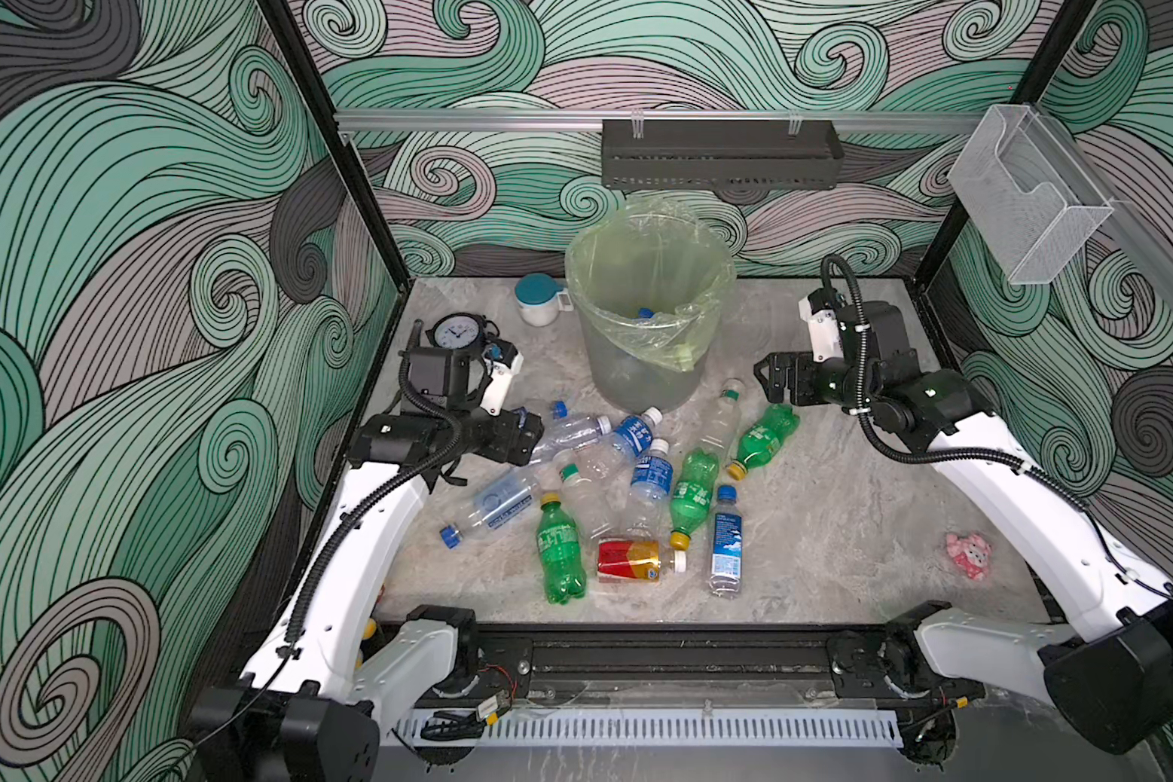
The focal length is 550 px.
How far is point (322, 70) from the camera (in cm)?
91.7
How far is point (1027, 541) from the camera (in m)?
0.452
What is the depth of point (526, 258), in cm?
122.2
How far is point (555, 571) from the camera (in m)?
0.786
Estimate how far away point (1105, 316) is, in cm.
79.8
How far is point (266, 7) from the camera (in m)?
0.814
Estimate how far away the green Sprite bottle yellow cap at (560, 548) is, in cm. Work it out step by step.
True span ≈ 16.2 cm
Edge pixels: (551, 493), (568, 602)
Apparent span = √((568 − 551)² + (602 − 493)²) = 110 px
Depth = focal length × true span / apparent span = 550 × 16.2 / 110 = 81.0 cm
